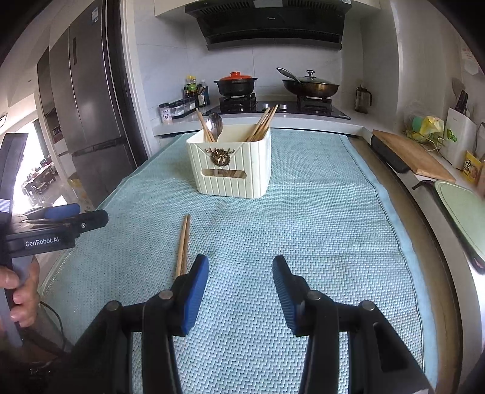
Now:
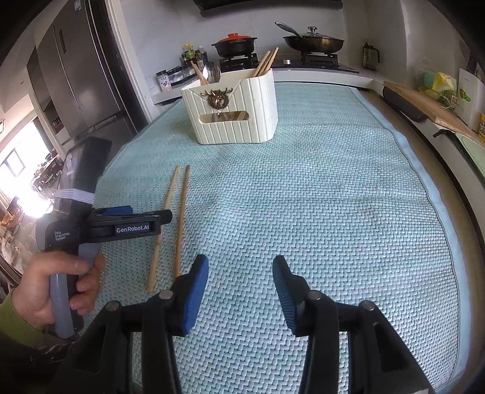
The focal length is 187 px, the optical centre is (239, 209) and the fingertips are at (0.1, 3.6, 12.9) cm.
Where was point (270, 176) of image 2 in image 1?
[261, 233]
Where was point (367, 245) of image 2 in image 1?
[338, 294]
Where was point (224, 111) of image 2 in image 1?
[225, 168]
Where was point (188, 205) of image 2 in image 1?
[190, 254]
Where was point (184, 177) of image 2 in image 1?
[185, 226]
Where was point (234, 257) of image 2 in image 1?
[230, 302]
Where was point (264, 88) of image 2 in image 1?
[262, 151]
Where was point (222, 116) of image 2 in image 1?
[222, 173]
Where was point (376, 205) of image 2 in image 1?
[349, 261]
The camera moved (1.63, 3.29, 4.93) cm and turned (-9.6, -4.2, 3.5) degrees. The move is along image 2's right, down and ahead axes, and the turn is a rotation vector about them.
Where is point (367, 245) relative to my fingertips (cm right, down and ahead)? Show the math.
Match in image 1: (338, 294)
Lens distortion: too large to triangulate
Estimated depth ≈ 16.6 cm
Right of the camera ≈ 14.0 cm
Down from the camera ≈ 3.9 cm
From the fingertips = (right, down, depth) - fingertips = (14.0, 3.9, 16.6) - (0.1, 3.6, 12.9) = (13.9, 0.3, 3.7) cm
Between the fingers? no
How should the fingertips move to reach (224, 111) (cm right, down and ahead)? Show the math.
Match in image 1: (225, 168)
Lens distortion: too large to triangulate
Estimated depth ≈ 28.9 cm
Right of the camera ≈ -2.6 cm
Down from the camera ≈ -17.0 cm
From the fingertips = (right, down, depth) - fingertips = (-2.6, -17.0, 28.9) - (0.1, 3.6, 12.9) = (-2.7, -20.6, 16.0) cm
Between the fingers? no
